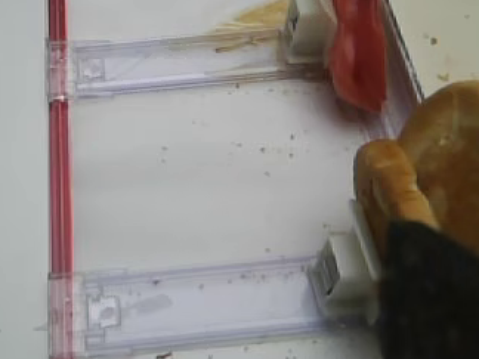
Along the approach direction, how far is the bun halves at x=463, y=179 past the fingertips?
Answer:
About 149 mm along the axis.
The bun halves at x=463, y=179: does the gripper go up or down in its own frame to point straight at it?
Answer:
Move the gripper down.
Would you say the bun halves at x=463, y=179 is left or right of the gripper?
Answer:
Right, I think.
